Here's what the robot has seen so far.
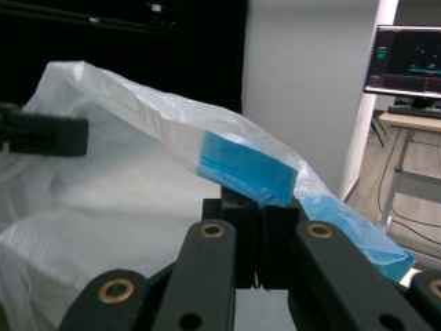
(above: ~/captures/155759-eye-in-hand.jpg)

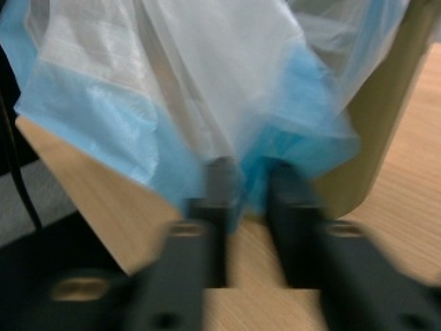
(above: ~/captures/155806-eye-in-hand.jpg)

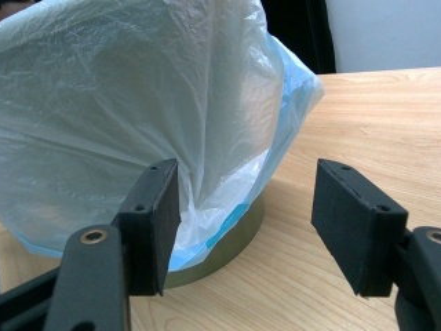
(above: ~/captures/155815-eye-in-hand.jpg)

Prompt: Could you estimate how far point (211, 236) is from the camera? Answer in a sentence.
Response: I'd say 0.17m.

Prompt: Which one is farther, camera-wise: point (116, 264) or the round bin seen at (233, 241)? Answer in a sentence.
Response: My answer is the round bin seen at (233, 241).

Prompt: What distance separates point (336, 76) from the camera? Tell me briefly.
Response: 0.55m, roughly.

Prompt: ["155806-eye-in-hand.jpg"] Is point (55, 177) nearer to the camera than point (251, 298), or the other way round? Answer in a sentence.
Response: Point (251, 298) is nearer.

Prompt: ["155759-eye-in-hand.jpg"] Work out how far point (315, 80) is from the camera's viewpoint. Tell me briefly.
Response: Roughly 1.73m.

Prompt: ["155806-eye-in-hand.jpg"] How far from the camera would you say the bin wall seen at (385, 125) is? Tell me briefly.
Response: About 0.19m.

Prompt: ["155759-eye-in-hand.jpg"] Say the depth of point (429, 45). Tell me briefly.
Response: Estimated at 1.49m.

